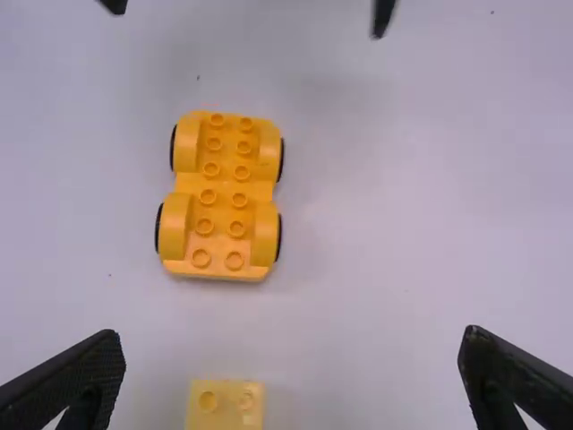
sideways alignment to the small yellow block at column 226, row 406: 0.027 m left
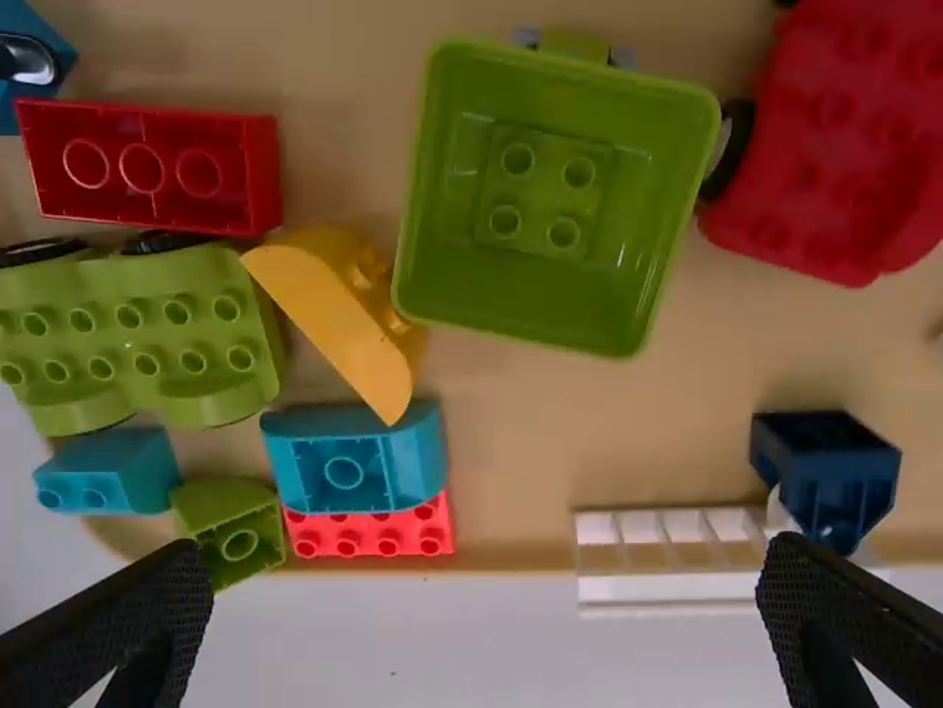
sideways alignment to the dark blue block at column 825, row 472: 0.102 m right
